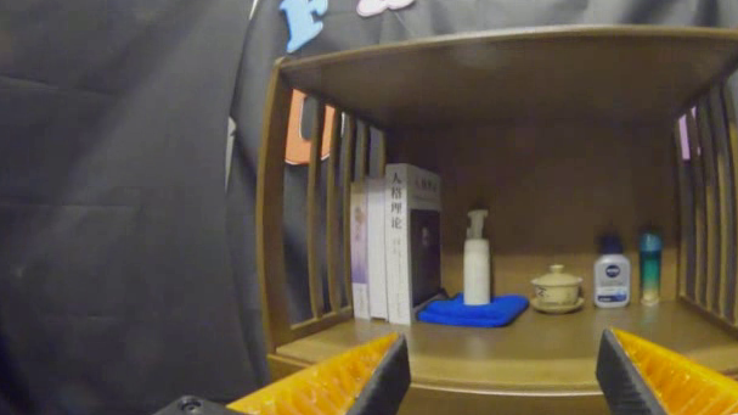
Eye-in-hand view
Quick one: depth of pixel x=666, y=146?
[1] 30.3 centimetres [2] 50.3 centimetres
[2] 50.3 centimetres
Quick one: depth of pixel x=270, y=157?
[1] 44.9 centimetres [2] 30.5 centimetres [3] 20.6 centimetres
[1] 44.9 centimetres
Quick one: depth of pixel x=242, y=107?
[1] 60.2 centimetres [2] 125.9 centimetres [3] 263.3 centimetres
[2] 125.9 centimetres
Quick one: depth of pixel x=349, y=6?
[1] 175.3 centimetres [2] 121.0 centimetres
[2] 121.0 centimetres
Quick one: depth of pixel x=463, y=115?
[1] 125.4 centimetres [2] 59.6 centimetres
[2] 59.6 centimetres
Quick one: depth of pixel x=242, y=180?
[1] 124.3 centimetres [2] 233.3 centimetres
[1] 124.3 centimetres
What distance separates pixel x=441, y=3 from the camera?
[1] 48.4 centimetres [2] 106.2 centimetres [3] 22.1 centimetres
[2] 106.2 centimetres
